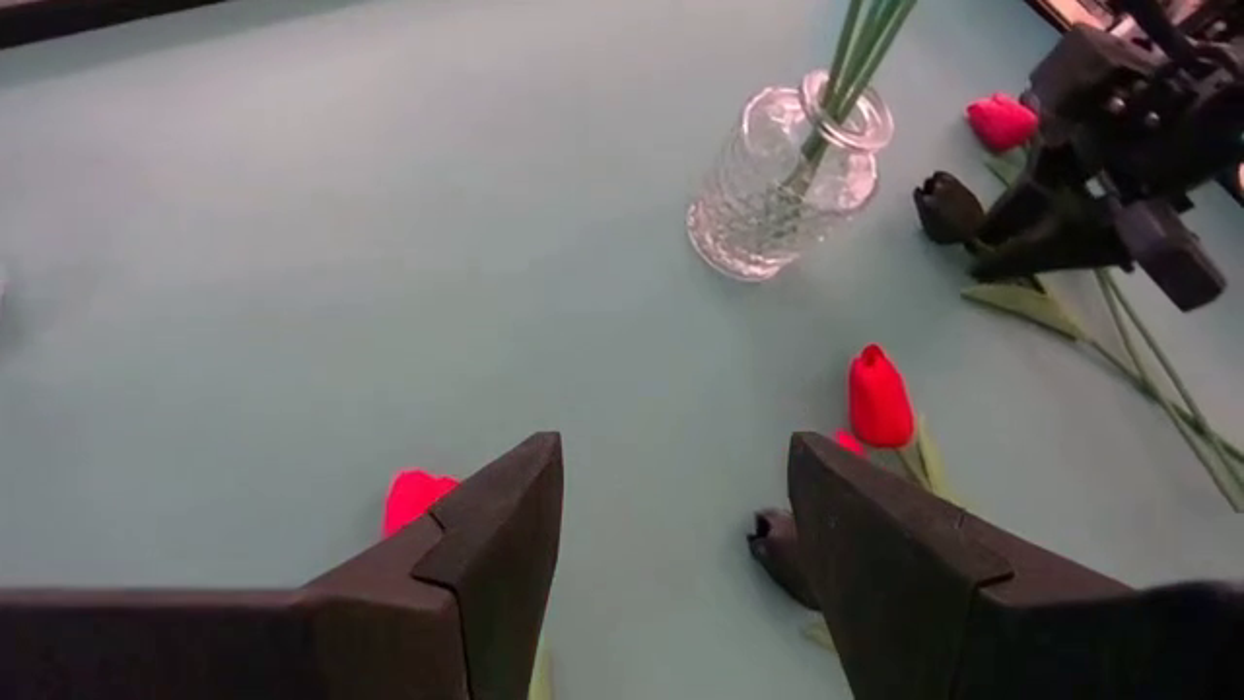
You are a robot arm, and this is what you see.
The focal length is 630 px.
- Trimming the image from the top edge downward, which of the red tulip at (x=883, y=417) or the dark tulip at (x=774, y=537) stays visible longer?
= the dark tulip
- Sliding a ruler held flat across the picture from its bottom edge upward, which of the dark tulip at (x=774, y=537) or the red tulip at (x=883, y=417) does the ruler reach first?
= the dark tulip
